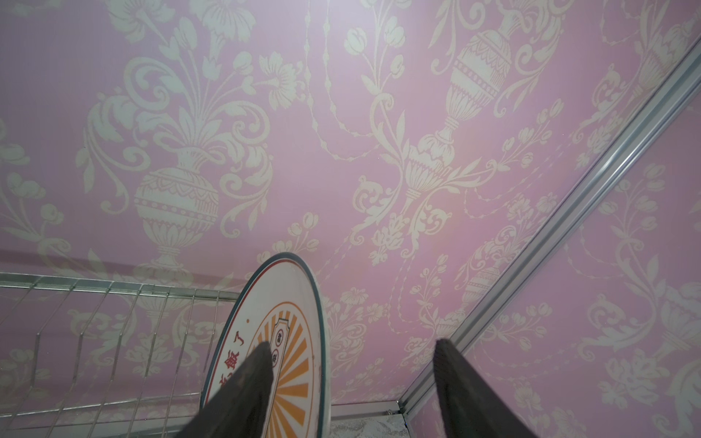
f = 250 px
Prompt: Compute the depth of the sunburst plate seen at (x=291, y=315) in camera coordinates. Roughly is fine.
Response: 8 inches

Prompt: how far between the spot at pixel (x=573, y=127) and the sunburst plate seen at (x=291, y=315)
Roughly is fine.
Response: 19 inches

Prompt: So how far is the spot at pixel (x=388, y=400) from the spot at pixel (x=642, y=69)? Roughly is fine.
Response: 32 inches

Prompt: Which would the camera see as farther away: the spot at pixel (x=65, y=71) or the spot at pixel (x=642, y=69)?
Response: the spot at pixel (x=642, y=69)

Prompt: Looking at this photo, is the spot at pixel (x=388, y=400) farther from the camera than the spot at pixel (x=453, y=158)?
Response: yes

Prompt: Depth reading at the spot at pixel (x=573, y=127)? Roughly is fine.
Response: 15 inches

Prompt: Which of the spot at pixel (x=495, y=274) or the spot at pixel (x=194, y=277) is the shorter distance from the camera?
Response: the spot at pixel (x=194, y=277)

